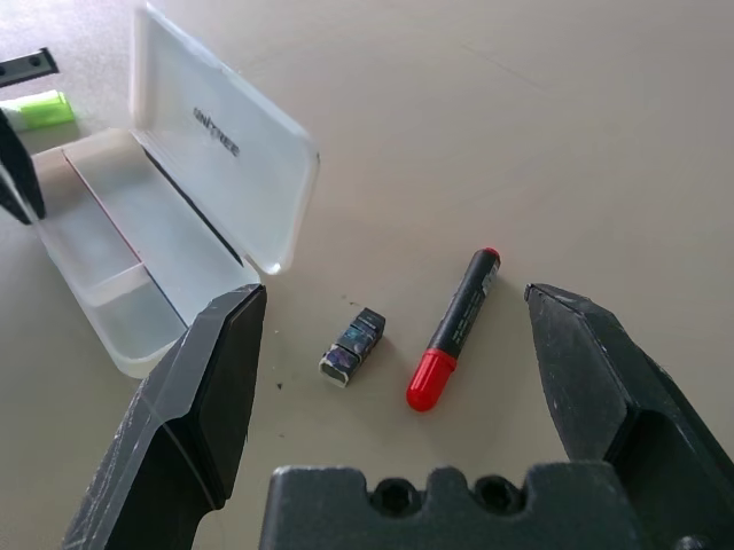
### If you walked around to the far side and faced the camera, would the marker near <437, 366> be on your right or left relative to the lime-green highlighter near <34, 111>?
Left.

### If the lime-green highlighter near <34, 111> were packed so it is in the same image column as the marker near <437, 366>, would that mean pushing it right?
Yes.

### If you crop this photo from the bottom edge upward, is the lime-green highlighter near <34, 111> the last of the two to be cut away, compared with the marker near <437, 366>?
Yes.

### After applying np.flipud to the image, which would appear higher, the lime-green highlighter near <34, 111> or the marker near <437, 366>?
The marker.

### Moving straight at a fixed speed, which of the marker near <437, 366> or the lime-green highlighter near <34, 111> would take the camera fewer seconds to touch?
The marker.

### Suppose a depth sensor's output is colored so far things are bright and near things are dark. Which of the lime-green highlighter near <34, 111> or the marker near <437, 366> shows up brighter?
The lime-green highlighter.

